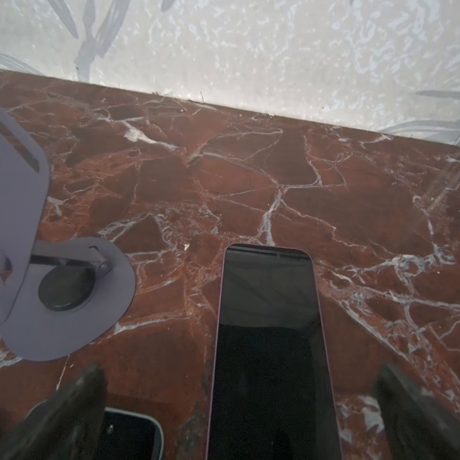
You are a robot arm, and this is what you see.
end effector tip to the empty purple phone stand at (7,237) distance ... 12.0 cm.
